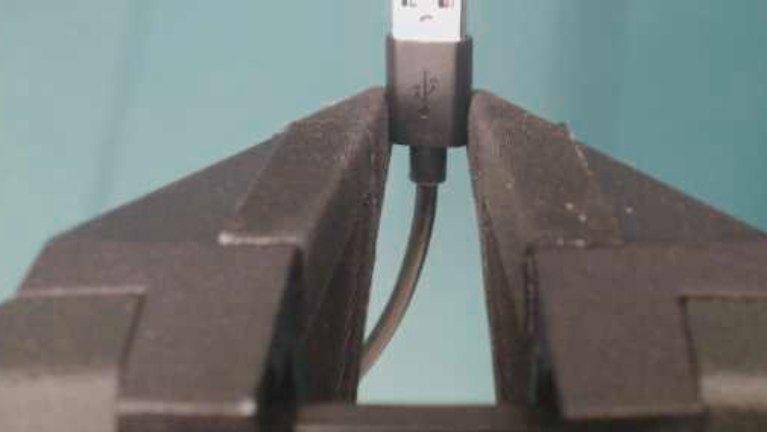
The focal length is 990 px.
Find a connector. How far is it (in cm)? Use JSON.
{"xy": [430, 46], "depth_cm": 15.4}
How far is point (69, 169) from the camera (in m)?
0.270
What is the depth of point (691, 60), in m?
0.323
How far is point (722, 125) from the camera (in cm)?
33.0
